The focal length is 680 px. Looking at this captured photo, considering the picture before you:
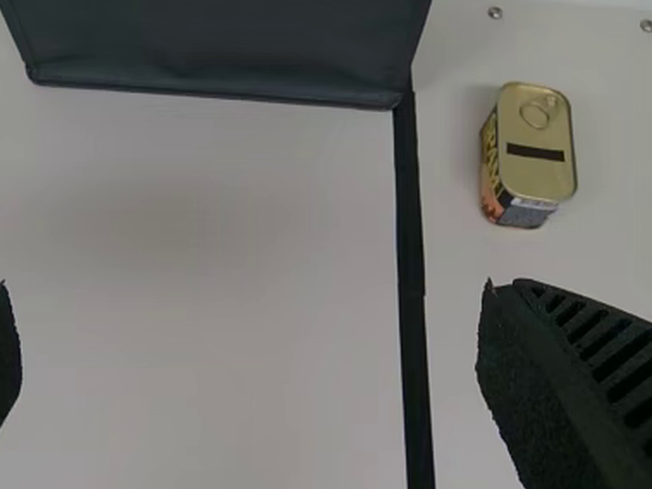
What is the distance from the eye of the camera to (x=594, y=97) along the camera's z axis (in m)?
0.578

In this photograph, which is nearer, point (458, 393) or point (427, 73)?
point (458, 393)

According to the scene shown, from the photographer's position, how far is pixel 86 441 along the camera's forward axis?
40.7 centimetres

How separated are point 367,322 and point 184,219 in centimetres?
14.9

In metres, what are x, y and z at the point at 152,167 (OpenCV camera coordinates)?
(-0.130, -0.057, 0.500)

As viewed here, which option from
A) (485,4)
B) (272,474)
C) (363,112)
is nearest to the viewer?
(272,474)

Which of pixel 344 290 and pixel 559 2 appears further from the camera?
pixel 559 2

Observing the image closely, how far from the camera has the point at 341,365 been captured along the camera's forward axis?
0.448m

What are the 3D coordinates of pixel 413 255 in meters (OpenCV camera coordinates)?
(0.063, 0.008, 0.491)

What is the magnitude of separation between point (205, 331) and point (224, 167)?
0.424 feet

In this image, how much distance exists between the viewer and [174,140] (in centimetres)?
51.2

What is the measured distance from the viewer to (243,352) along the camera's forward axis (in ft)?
1.458

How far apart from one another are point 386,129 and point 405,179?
47mm

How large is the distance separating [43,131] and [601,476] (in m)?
0.506

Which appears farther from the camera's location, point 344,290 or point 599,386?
point 344,290

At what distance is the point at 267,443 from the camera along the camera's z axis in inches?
16.52

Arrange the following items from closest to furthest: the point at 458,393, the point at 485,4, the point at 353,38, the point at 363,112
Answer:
the point at 458,393
the point at 353,38
the point at 363,112
the point at 485,4

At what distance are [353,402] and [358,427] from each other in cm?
1.7

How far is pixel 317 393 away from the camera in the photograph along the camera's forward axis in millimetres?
438

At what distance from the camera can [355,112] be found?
0.543 m

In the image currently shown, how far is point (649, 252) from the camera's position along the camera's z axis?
1.689 feet

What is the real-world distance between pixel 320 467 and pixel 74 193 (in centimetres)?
25.9

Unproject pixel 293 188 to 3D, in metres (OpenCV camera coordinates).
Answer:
(-0.025, -0.041, 0.505)
